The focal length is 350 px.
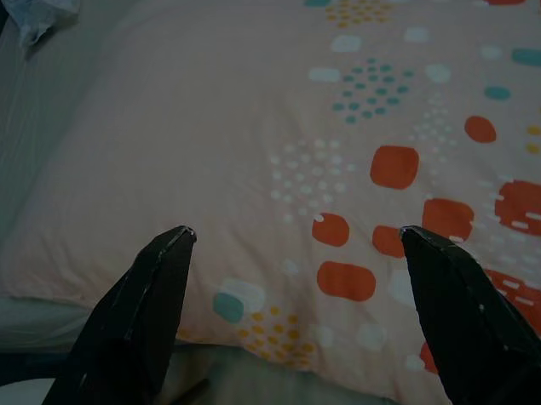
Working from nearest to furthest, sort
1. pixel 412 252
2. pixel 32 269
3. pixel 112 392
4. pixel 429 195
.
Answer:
pixel 112 392 → pixel 412 252 → pixel 429 195 → pixel 32 269

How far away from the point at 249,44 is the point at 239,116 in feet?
0.272

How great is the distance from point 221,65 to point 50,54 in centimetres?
60.0

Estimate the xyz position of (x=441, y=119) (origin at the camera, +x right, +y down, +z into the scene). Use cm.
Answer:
(12.0, -5.8, 24.3)

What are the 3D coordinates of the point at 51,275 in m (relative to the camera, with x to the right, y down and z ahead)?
(-0.211, 0.070, 0.338)

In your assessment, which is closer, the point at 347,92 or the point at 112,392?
the point at 112,392

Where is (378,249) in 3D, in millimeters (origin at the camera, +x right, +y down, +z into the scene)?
(72, 32, 234)

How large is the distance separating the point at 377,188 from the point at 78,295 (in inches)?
11.71

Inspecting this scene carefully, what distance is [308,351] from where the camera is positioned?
0.842 ft

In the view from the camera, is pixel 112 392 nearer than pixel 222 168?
Yes

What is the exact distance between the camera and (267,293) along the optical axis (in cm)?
25.7

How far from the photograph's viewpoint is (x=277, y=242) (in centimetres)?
25.5

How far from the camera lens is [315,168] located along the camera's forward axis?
25.8 cm

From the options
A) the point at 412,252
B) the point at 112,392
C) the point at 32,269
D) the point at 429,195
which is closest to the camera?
the point at 112,392

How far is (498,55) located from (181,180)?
26.4 cm

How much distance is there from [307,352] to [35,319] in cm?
38.5

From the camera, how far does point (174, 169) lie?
0.969 feet

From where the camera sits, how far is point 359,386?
257 millimetres

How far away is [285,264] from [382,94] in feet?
0.482

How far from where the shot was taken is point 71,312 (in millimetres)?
438

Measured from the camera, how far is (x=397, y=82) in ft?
0.867

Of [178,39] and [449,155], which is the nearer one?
[449,155]

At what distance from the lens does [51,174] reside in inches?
13.80
